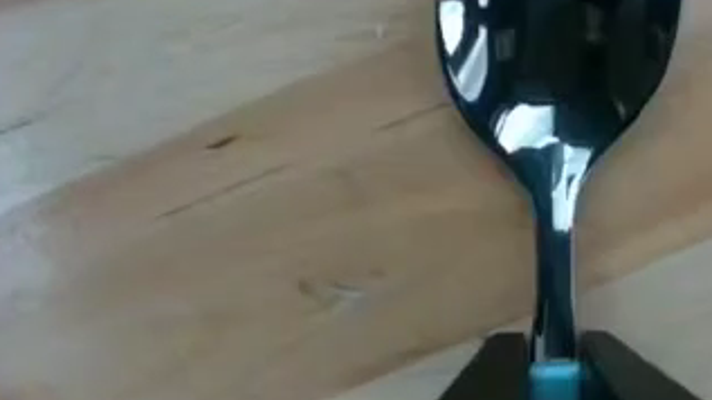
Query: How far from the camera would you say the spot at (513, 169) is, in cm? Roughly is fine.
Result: approx. 8 cm
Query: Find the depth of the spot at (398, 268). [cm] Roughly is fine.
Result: approx. 9 cm
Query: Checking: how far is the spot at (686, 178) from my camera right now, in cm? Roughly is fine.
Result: approx. 8 cm
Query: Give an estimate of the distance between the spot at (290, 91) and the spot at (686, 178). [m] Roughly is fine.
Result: approx. 0.05 m
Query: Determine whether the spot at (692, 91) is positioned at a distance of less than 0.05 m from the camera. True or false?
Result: false
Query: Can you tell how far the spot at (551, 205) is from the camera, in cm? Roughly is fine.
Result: approx. 8 cm
